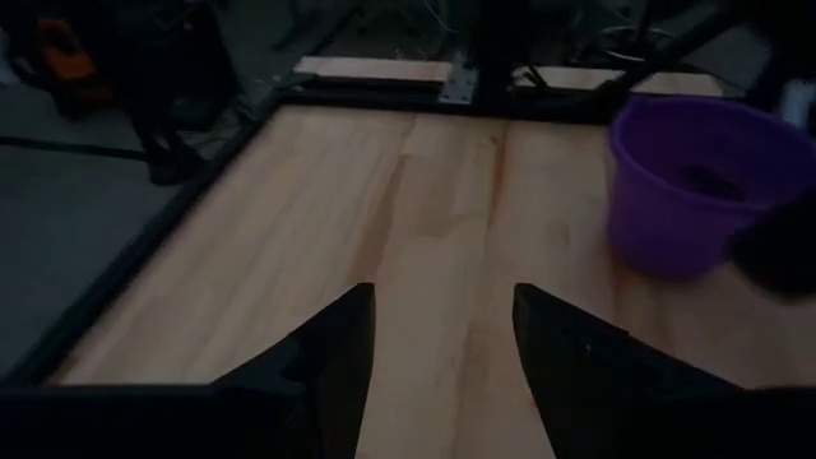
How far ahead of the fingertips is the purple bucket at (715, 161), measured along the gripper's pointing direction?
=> 325 millimetres
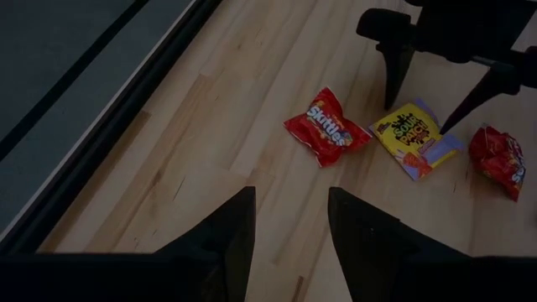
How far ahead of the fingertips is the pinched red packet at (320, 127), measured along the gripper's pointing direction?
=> 199 millimetres
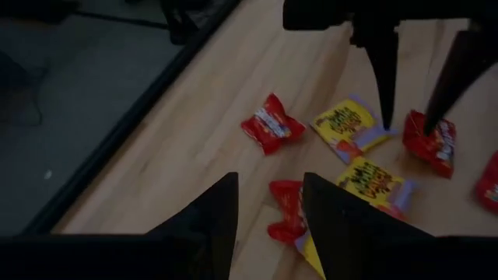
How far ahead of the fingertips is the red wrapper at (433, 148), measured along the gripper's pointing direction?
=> 162 millimetres
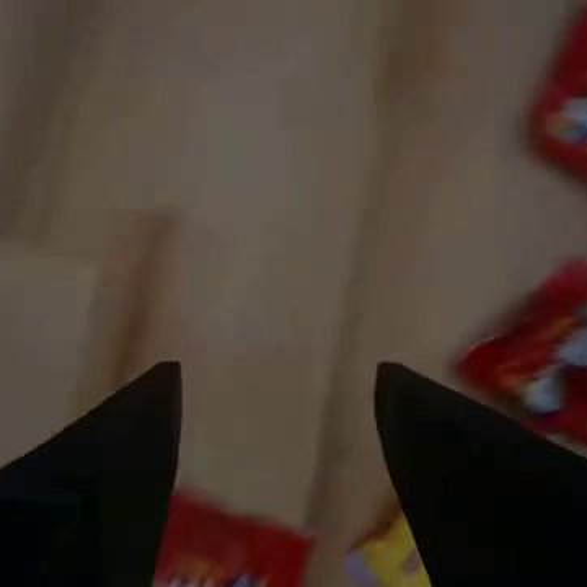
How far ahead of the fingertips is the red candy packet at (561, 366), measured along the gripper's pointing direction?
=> 80 millimetres
